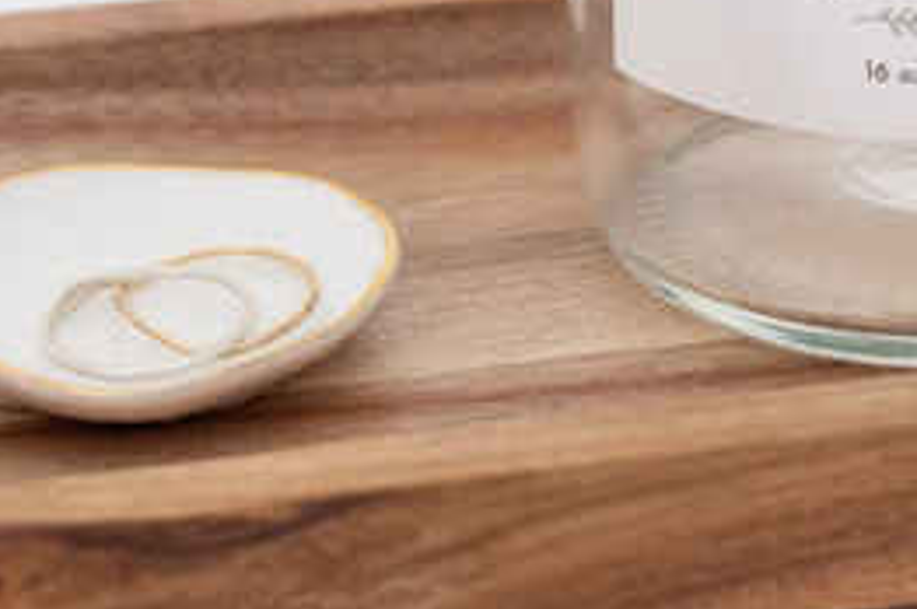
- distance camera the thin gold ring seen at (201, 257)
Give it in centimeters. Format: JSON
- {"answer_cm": 38.3}
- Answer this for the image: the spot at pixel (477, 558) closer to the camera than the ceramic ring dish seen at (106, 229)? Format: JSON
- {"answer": true}
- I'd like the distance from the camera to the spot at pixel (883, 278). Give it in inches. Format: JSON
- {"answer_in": 14.8}
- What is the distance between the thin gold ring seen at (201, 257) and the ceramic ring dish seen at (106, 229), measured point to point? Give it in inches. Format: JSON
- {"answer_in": 0.5}
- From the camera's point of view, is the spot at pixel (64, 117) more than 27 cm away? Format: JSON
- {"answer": true}
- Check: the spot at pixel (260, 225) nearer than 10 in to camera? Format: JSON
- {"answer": false}
